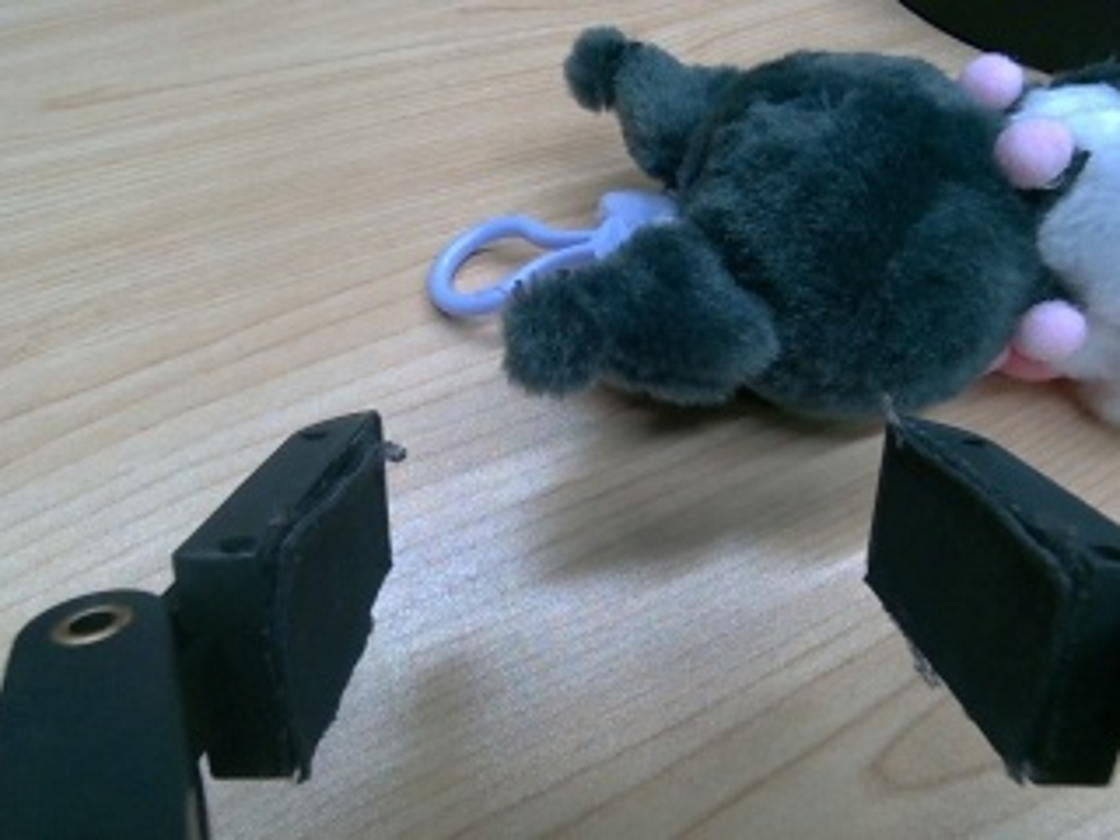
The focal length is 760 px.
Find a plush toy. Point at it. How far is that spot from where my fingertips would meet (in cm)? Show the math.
Where the fingertips would meet: pixel (625, 471), depth ≈ 11.4 cm
Plush toy: pixel (834, 278), depth ≈ 11.1 cm
Ahead = object depth - fingertip depth = 11.1 - 11.4 = -0.3 cm
Right of the fingertips ≈ 3.1 cm
Down from the fingertips ≈ -2.8 cm
Straight-line distance = √(ahead² + right² + down²) = √((-0.3)² + 3.1² + (-2.8)²) = 4.2 cm
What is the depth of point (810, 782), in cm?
10.8
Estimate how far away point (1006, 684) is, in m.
0.07
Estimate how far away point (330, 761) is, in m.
0.11
